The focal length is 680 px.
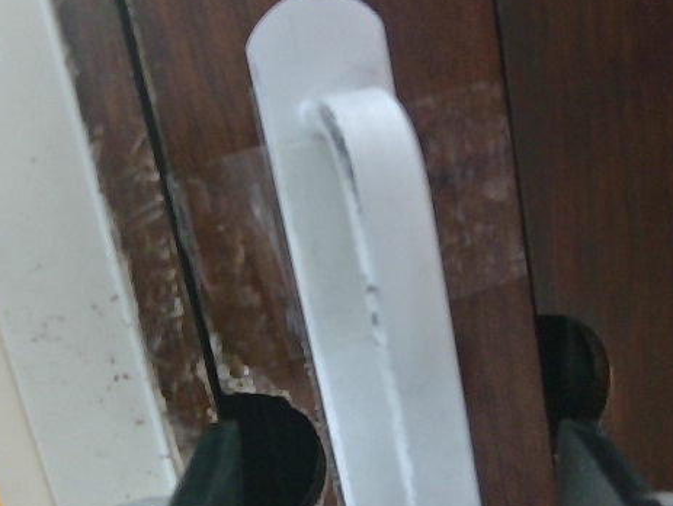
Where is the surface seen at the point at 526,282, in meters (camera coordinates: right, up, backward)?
(0.047, -0.007, -0.168)

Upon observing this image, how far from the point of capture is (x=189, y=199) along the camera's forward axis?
0.477 feet

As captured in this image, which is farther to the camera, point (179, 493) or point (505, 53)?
point (505, 53)

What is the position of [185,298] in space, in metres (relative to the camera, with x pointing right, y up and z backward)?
(-0.033, -0.010, -0.148)

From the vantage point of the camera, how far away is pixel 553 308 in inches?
6.79

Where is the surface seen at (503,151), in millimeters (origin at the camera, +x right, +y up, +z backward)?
(40, 24, -161)

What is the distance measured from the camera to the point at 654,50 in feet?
0.547

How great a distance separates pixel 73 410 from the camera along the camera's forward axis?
15.2 cm

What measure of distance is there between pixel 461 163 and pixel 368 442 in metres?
0.068

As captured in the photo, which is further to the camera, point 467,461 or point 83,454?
point 83,454

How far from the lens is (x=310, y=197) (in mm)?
144

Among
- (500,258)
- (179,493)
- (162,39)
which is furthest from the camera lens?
(500,258)

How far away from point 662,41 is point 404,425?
4.54 inches

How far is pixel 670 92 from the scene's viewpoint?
0.556 feet

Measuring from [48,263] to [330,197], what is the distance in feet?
0.203

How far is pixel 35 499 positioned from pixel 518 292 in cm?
12.3

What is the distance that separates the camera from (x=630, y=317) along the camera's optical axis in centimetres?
17.8

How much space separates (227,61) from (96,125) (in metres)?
0.030

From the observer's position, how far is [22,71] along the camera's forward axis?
13.9 cm

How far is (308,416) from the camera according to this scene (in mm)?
158

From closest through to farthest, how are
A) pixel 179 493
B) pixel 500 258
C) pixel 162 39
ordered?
pixel 179 493 → pixel 162 39 → pixel 500 258

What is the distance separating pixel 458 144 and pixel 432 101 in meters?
0.012

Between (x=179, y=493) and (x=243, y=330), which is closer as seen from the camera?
(x=179, y=493)
